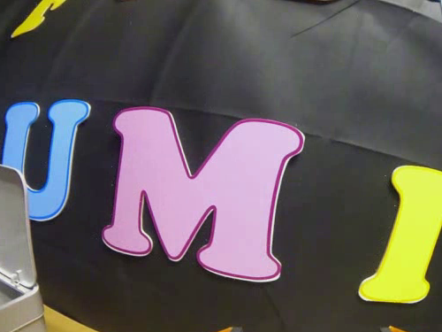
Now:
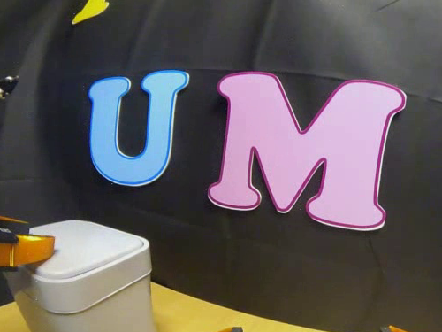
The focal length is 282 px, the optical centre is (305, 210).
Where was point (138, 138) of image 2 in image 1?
[41, 171]
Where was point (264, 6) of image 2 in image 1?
[173, 33]
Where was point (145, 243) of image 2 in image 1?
[35, 286]
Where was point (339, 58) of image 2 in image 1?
[237, 94]
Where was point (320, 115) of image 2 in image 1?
[211, 158]
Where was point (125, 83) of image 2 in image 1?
[35, 110]
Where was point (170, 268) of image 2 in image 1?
[76, 305]
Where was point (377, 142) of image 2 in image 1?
[269, 189]
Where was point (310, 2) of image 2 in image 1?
[221, 28]
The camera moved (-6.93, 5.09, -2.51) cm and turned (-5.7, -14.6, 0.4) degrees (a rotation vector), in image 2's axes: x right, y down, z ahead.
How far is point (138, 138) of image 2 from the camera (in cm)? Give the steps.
Match in image 1: (41, 171)
Lens distortion: too large to triangulate
Depth: about 55.4 cm
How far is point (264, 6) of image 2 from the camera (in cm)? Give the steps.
Match in image 1: (173, 33)
Lens distortion: too large to triangulate
Depth: about 45.0 cm
